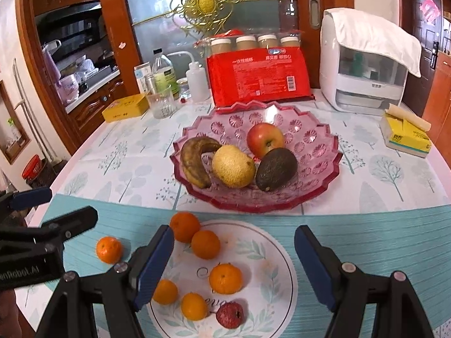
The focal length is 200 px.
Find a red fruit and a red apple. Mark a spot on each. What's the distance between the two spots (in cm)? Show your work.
Red fruit: at (230, 313), depth ≈ 17.3 cm
Red apple: at (264, 137), depth ≈ 33.2 cm
Difference across the image ≈ 22.1 cm
Depth difference = 33.2 - 17.3 = 15.9 cm
Straight-line distance = √(difference across the image² + depth difference²) = √(22.1² + 15.9²) = 27.2 cm
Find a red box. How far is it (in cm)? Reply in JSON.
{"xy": [273, 74], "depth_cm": 46.6}
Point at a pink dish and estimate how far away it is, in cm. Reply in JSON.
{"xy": [310, 140], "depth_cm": 33.6}
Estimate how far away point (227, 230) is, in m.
0.277
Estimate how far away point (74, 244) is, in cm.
27.0
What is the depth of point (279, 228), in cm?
26.9
